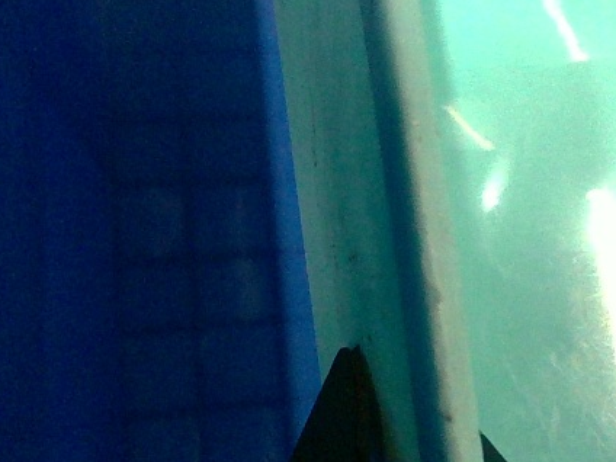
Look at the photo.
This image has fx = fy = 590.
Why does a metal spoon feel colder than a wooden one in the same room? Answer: Metal conducts heat away from your hand faster than wood does.
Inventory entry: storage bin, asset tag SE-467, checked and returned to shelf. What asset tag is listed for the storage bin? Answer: SE-467
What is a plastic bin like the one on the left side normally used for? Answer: It is normally used for holding and storing things.
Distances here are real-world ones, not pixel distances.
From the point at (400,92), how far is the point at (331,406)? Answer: around 1.7 inches
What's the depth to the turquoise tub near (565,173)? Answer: around 6.5 inches
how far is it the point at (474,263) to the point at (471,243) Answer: around 0.2 inches
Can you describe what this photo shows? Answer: It is a blurry close view of a dark blue, bin-like surface with a faint grid on the left and a shiny pale green surface with a raised rim on the right, with a dark pointed tip at the bottom.
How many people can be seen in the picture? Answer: None
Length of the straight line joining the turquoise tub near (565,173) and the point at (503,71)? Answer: around 1.3 inches
